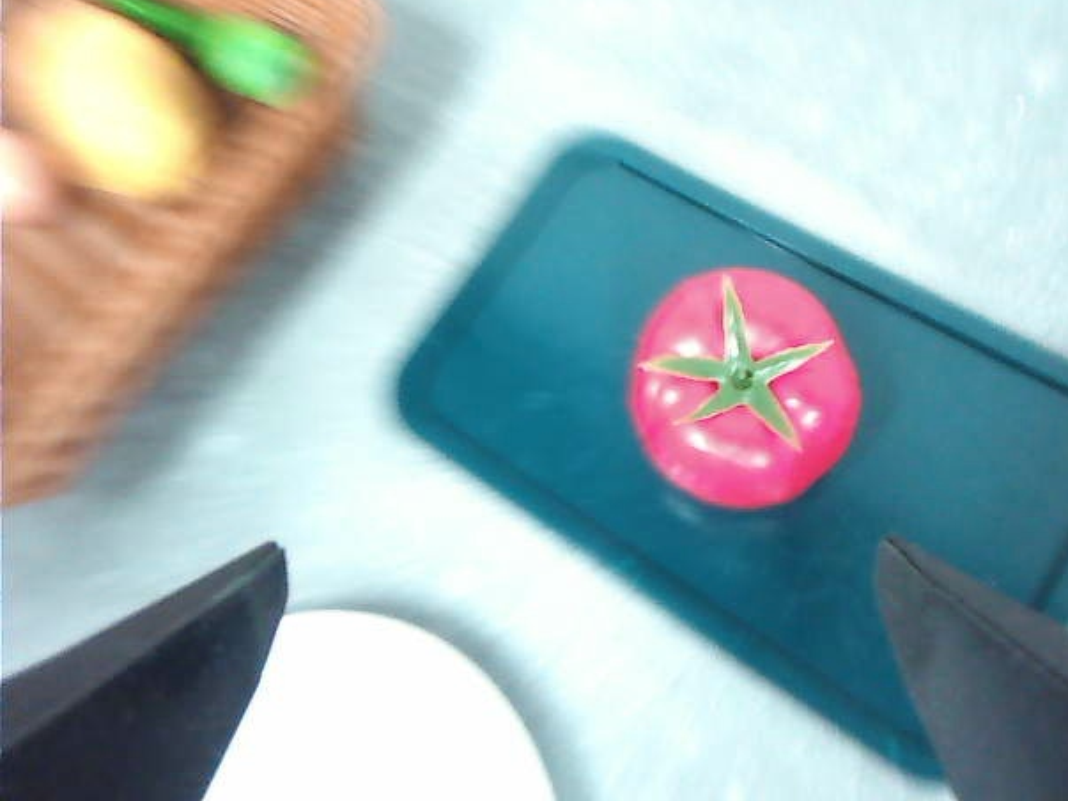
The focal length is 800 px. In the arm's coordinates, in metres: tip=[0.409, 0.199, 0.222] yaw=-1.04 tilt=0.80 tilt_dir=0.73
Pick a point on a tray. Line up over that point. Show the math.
Tray: at (516, 396)
Where the gripper would land: (676, 659)
Error right in the picture ≈ -0.062 m
Error up in the picture ≈ 0.101 m
Picture right, in the arm's axes = (cos(yaw), sin(yaw)) = (cos(-1.04), sin(-1.04)) = (0.506, -0.862)
Picture up, in the arm's axes = (-sin(yaw), cos(yaw)) = (0.862, 0.506)
Move = error right × picture right + error up × picture up = -0.062 × (0.506, -0.862) + 0.101 × (0.862, 0.506) = (0.056, 0.105) m
Goal = tip + move = (0.409, 0.199) + (0.056, 0.105) = (0.465, 0.304) m
Distance to move = √(0.056² + 0.105²) = 0.119 m
Lined up before moving (within 0.02 m)? 0.119 ≥ 0.02, so no
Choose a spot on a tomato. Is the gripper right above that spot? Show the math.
Tomato: at (744, 388)
Where the gripper would land: (676, 659)
Error right in the picture ≈ 0.029 m
Error up in the picture ≈ 0.075 m
Picture right, in the arm's axes = (cos(yaw), sin(yaw)) = (cos(-1.04), sin(-1.04)) = (0.506, -0.862)
Picture up, in the arm's axes = (-sin(yaw), cos(yaw)) = (0.862, 0.506)
Move = error right × picture right + error up × picture up = 0.029 × (0.506, -0.862) + 0.075 × (0.862, 0.506) = (0.079, 0.013) m
Goal = tip + move = (0.409, 0.199) + (0.079, 0.013) = (0.488, 0.212) m
Distance to move = √(0.079² + 0.013²) = 0.080 m
Lined up (within 0.02 m)? 0.080 ≥ 0.02, so no
